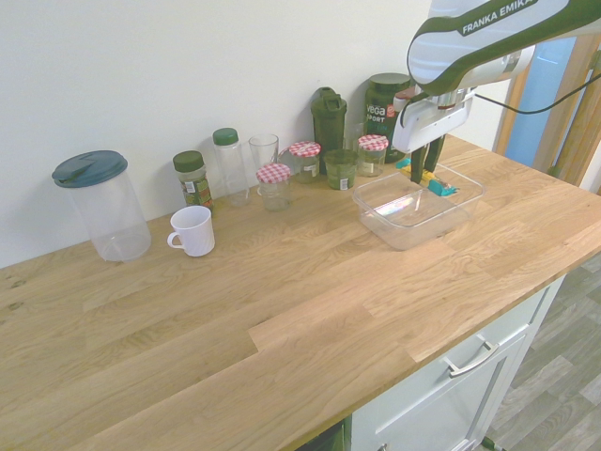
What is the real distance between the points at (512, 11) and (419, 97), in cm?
23.4
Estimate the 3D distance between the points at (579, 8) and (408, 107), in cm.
28.4
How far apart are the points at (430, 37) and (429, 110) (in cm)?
17.0
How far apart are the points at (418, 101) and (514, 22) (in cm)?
23.4
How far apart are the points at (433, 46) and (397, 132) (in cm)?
18.0
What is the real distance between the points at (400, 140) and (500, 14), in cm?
26.2
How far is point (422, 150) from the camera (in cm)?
69.3
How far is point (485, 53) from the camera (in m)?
0.422
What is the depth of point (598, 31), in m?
0.360
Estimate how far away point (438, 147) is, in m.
0.725
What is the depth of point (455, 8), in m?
0.538
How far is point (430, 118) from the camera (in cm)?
64.9
